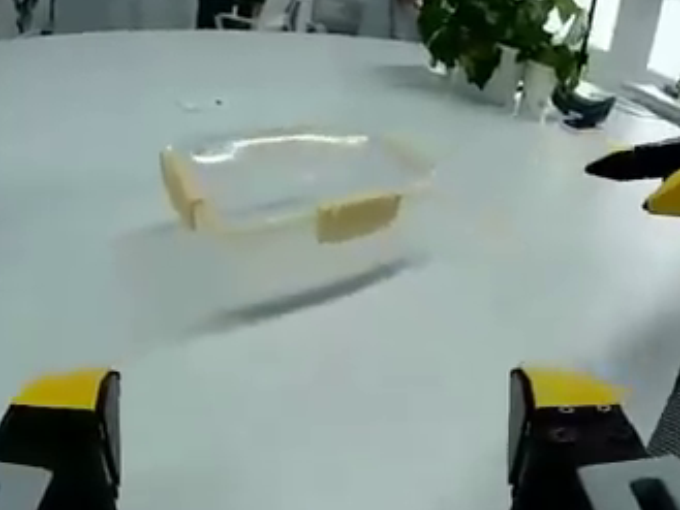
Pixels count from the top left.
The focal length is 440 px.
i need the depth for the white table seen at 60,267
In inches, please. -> 9.8 in
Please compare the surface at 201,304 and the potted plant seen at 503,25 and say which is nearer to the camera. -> the surface at 201,304
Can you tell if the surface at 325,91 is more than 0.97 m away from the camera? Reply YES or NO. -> NO
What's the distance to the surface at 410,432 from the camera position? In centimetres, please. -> 21.1 cm
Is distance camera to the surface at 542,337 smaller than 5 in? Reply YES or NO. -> NO
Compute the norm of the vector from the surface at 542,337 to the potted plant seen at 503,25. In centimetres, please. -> 66.3 cm
